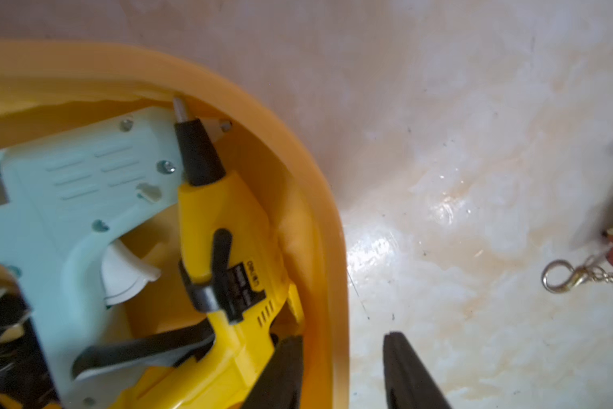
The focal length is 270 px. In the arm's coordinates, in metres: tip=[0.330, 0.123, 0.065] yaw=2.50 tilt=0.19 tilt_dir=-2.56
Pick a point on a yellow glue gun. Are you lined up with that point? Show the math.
Yellow glue gun: pixel (236, 224)
Where the gripper would land: (334, 265)
Error right in the image ≈ -0.040 m
Error up in the image ≈ 0.038 m
Image right, in the arm's axes = (cos(yaw), sin(yaw)) = (cos(2.50), sin(2.50)) = (-0.801, 0.598)
Image up, in the arm's axes = (-sin(yaw), cos(yaw)) = (-0.598, -0.801)
Move = error right * image right + error up * image up = -0.040 * (-0.801, 0.598) + 0.038 * (-0.598, -0.801) = (0.009, -0.054) m
New position = tip + move = (0.330, 0.123) + (0.009, -0.054) = (0.339, 0.069) m
Distance to move = sqrt(0.009^2 + (-0.054)^2) = 0.055 m
Lined up (within 0.02 m)? 0.055 >= 0.02, so no
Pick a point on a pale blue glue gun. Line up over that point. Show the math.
Pale blue glue gun: pixel (57, 182)
Where the gripper would land: (334, 265)
Error right in the image ≈ -0.096 m
Error up in the image ≈ 0.055 m
Image right, in the arm's axes = (cos(yaw), sin(yaw)) = (cos(2.50), sin(2.50)) = (-0.801, 0.598)
Image up, in the arm's axes = (-sin(yaw), cos(yaw)) = (-0.598, -0.801)
Move = error right * image right + error up * image up = -0.096 * (-0.801, 0.598) + 0.055 * (-0.598, -0.801) = (0.044, -0.101) m
New position = tip + move = (0.330, 0.123) + (0.044, -0.101) = (0.374, 0.022) m
Distance to move = sqrt(0.044^2 + (-0.101)^2) = 0.110 m
Already lined up (within 0.02 m)? 0.110 >= 0.02, so no
